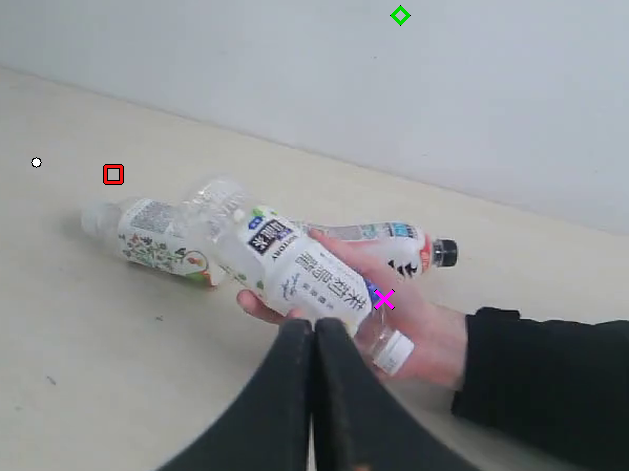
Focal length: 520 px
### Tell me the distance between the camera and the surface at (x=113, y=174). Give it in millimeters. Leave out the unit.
709

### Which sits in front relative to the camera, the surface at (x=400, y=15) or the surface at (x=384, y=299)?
surface at (x=384, y=299)

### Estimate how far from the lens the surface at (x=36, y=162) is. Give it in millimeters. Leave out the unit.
717

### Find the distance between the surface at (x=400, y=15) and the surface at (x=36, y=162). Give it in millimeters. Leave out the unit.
526

